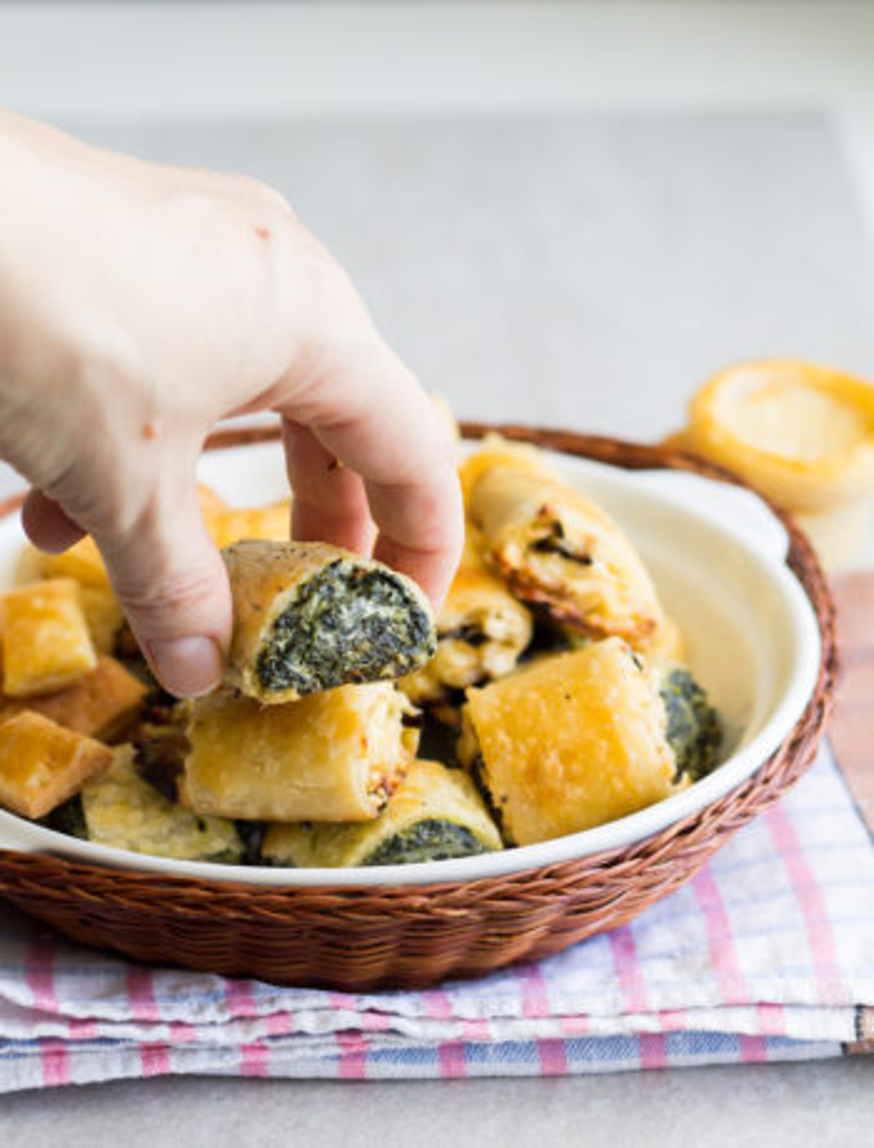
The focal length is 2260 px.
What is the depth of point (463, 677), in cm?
49.4
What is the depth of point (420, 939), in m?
0.439
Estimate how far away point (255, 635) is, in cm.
41.9
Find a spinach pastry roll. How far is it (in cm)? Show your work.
Pixel: (398, 827)
Edge pixels: (263, 857), (485, 809)
Apparent size = √((485 − 263)² + (857 − 809)²) = 227 px
Physical size ≈ 4.6 cm
Distance from the camera = focal length × physical size / apparent size = 2260 × 4.6 / 227 = 45.8 cm
